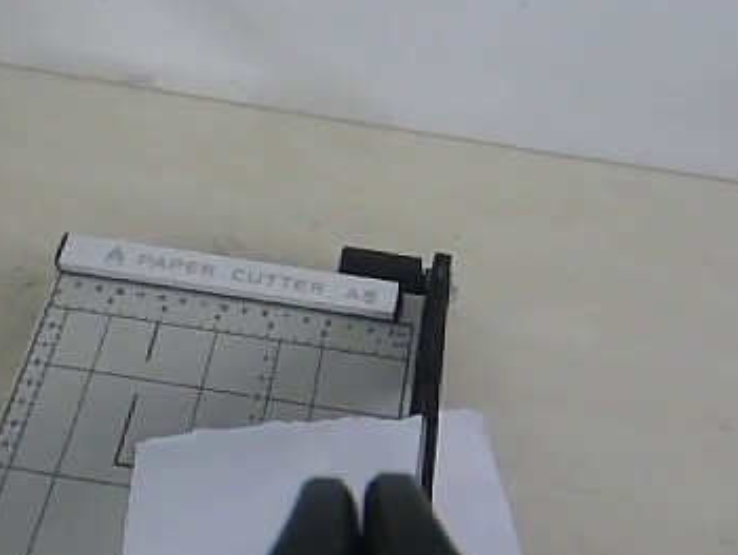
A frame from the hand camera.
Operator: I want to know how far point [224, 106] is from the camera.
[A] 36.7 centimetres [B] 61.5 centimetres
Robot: B
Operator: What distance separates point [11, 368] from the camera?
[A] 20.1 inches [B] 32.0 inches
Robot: A
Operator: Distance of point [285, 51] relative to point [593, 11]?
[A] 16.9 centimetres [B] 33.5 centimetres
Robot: A
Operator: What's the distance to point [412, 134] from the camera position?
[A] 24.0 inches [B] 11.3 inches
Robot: A
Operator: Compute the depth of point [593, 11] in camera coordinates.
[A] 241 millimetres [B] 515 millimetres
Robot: B
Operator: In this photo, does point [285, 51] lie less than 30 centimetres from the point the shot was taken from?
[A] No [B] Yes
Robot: A
